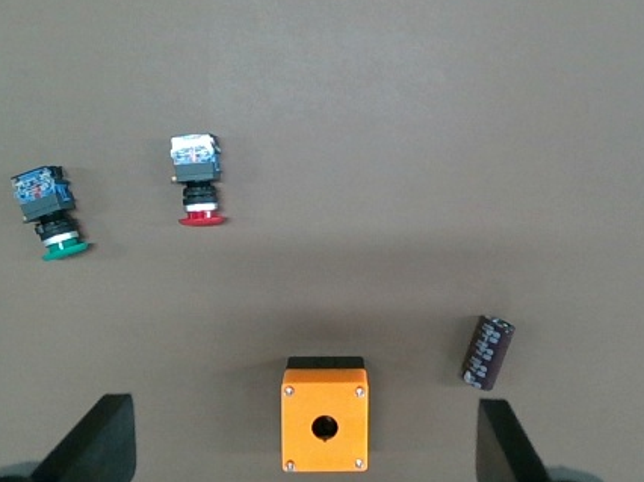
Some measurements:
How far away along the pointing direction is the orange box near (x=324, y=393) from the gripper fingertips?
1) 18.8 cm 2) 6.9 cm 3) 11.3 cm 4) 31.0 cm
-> 4
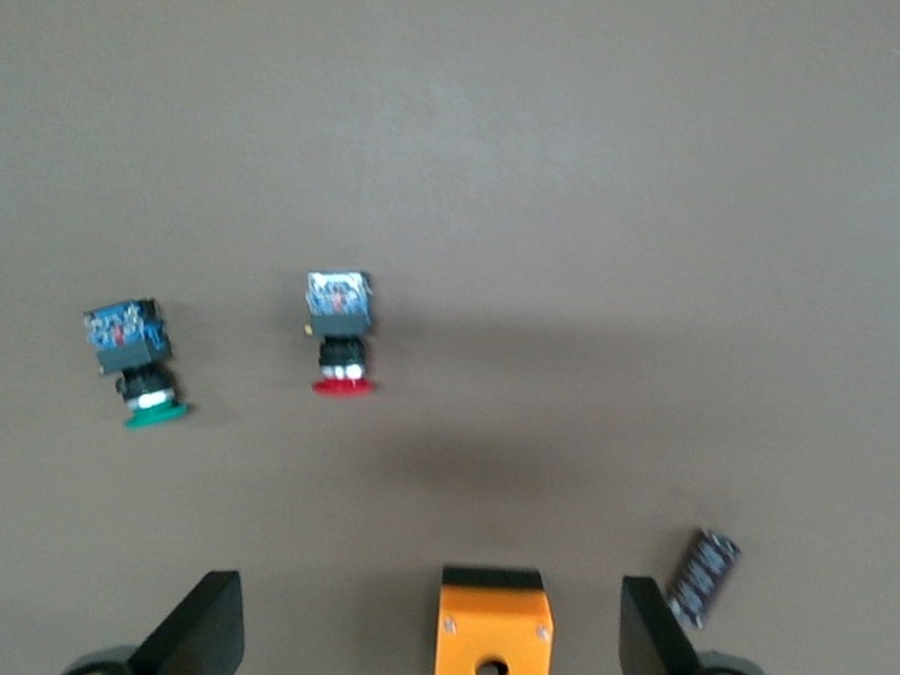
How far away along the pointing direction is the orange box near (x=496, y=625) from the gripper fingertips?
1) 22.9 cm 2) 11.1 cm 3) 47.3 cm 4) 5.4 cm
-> 1
